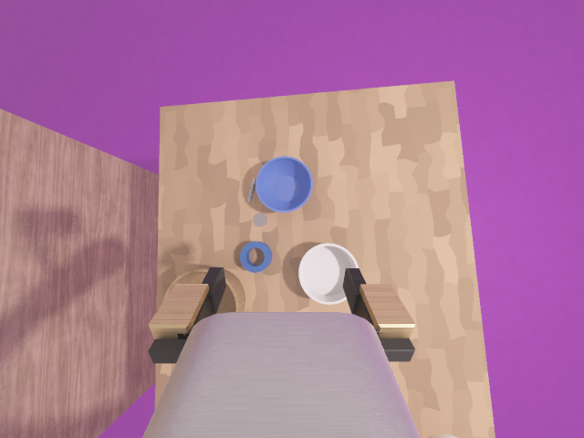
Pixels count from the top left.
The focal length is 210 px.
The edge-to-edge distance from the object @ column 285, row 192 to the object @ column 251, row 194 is 21mm.
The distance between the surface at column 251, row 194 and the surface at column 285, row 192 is 61mm.
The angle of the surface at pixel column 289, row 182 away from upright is 89 deg.
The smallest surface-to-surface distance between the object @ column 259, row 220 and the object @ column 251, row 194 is 24mm.
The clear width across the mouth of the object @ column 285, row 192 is 88mm.
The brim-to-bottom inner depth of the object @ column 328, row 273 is 28mm.
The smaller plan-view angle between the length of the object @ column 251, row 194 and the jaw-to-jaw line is 77 deg.
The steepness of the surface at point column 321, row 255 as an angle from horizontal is 0 deg.
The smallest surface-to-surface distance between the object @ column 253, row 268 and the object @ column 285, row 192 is 60mm.
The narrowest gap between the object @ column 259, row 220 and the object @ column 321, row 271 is 89mm.
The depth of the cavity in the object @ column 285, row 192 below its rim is 31mm.
